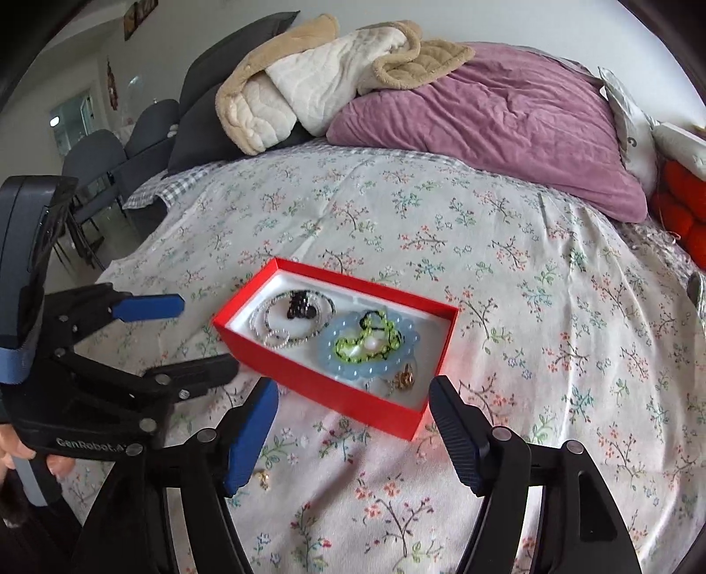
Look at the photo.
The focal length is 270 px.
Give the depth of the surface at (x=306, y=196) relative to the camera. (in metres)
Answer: 0.403 m
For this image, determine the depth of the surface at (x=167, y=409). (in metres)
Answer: 0.085 m
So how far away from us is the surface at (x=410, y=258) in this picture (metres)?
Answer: 0.307 m
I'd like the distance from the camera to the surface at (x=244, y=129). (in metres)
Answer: 0.571 m
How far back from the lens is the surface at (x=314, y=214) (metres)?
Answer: 0.387 m
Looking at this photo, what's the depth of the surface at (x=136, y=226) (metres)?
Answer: 0.902 m
